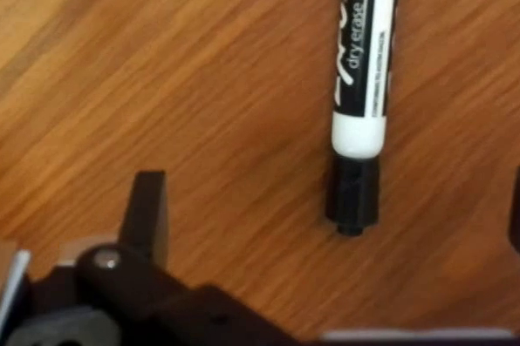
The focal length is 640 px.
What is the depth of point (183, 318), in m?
0.090
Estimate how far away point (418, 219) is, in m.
0.232
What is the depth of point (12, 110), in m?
0.227
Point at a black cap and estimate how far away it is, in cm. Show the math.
Position in the image: (354, 176)
Edges: (350, 236), (355, 158)
Apparent size = √((355 − 350)² + (236 − 158)²) = 78 px
Real size ≈ 2.8 cm
Distance = focal length × real size / apparent size = 640 × 2.8 / 78 = 23.0 cm
